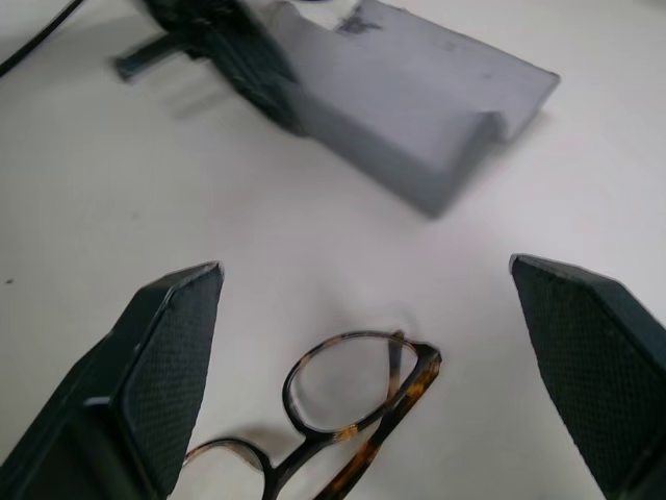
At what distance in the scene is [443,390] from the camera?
0.529ft

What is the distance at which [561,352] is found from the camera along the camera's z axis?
3.14 inches

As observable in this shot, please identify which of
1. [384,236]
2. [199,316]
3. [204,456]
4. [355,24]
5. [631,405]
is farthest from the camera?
[355,24]

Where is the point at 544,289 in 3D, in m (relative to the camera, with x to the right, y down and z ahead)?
(0.046, 0.008, 0.087)

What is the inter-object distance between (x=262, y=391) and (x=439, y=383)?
0.070m

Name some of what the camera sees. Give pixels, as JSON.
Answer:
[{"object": "glasses", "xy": [355, 406]}]

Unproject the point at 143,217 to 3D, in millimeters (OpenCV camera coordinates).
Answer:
(-95, -16, 208)

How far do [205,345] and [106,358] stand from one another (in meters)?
0.029

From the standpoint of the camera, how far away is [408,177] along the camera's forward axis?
222 millimetres

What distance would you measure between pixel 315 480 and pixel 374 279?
86 mm

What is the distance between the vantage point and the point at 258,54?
214 millimetres

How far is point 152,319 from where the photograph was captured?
0.219ft

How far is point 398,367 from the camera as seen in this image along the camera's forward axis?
16.7cm

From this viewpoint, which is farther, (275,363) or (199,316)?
(275,363)

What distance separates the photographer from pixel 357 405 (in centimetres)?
15.8

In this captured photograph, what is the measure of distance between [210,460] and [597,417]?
12.5cm

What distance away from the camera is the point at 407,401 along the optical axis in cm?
15.9

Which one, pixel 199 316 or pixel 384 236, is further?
pixel 384 236
